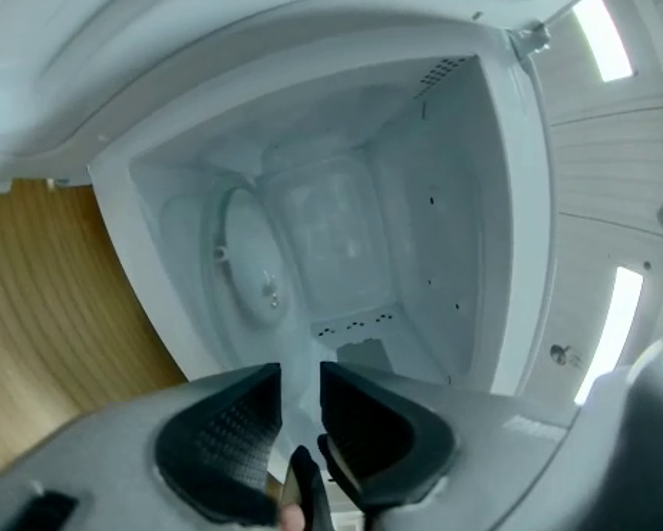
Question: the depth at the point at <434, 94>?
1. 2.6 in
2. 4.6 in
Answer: 2

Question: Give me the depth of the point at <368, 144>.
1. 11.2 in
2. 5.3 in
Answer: 1

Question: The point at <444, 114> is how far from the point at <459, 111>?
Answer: 0.7 in.

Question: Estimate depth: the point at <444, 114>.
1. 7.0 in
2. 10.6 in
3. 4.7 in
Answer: 3

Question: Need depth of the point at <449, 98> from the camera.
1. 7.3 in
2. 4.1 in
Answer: 2

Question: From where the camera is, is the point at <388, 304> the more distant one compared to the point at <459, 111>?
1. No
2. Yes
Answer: 2

